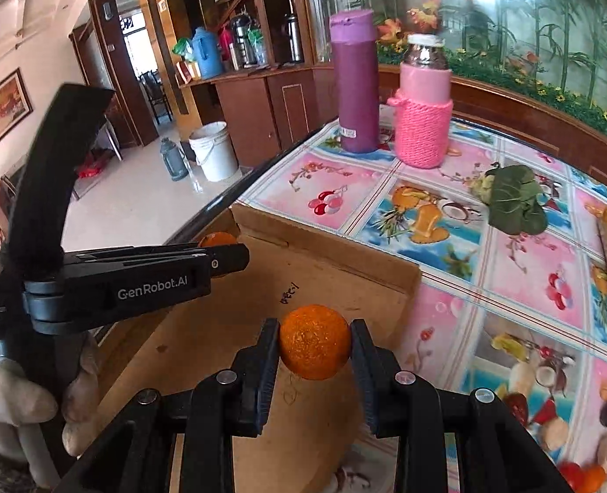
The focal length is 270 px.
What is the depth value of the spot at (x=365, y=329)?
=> I'd say 4.2 inches.
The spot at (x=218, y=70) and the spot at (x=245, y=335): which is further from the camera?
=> Farther: the spot at (x=218, y=70)
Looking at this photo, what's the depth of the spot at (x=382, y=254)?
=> About 8.0 inches from the camera.
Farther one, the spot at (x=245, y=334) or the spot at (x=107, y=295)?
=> It's the spot at (x=245, y=334).
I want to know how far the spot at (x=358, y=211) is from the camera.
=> 11.8 inches.
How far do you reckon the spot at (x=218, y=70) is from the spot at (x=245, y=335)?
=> Straight line: 67.4 inches.
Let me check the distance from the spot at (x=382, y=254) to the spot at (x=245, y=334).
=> Around 5.1 inches, point to point.
